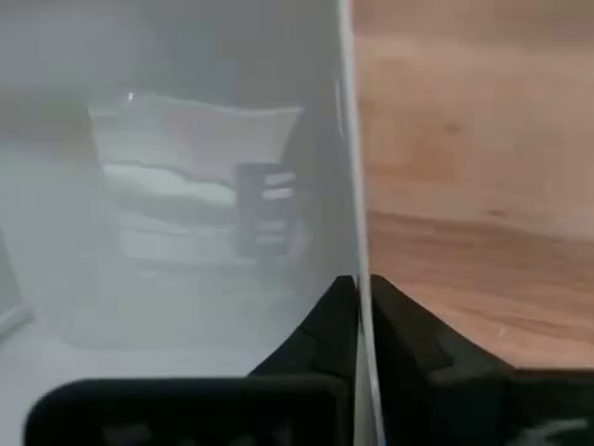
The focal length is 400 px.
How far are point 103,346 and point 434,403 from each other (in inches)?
6.86

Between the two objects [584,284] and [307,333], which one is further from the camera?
[584,284]

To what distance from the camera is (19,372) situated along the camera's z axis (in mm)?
191

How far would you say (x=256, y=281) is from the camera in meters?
0.167

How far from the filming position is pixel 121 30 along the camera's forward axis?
0.154 m

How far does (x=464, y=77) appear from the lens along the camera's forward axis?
0.135m

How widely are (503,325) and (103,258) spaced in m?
0.167

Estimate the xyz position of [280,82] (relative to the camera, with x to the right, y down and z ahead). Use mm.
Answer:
(-6, -51, 148)

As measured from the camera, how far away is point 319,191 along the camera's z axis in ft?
0.504

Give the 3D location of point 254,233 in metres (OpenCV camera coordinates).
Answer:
(-0.017, 0.004, 0.162)

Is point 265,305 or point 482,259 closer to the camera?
point 482,259

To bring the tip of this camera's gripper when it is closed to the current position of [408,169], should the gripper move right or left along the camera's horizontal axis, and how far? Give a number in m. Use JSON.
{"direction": "right", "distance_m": 0.023}

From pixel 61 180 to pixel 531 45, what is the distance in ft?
0.613

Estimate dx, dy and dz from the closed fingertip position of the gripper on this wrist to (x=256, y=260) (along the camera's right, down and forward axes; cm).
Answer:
(-3.4, -0.3, 5.6)

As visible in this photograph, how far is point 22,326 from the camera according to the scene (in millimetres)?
192

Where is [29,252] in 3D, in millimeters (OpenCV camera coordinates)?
(-118, 13, 184)

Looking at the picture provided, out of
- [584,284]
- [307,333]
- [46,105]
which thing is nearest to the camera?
[307,333]

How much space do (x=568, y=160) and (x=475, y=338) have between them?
0.074 meters

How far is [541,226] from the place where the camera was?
0.139 m

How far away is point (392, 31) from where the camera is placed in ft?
0.449

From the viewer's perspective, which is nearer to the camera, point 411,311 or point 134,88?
point 411,311

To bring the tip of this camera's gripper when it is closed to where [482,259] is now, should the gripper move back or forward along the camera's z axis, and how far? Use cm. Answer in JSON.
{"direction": "forward", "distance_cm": 3.8}

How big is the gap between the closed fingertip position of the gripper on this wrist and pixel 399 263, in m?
0.049

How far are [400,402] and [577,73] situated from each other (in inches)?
4.93

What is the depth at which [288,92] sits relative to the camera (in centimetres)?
14.8

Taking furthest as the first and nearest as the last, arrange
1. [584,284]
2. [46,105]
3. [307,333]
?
[46,105] → [584,284] → [307,333]

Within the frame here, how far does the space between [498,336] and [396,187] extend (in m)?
0.070
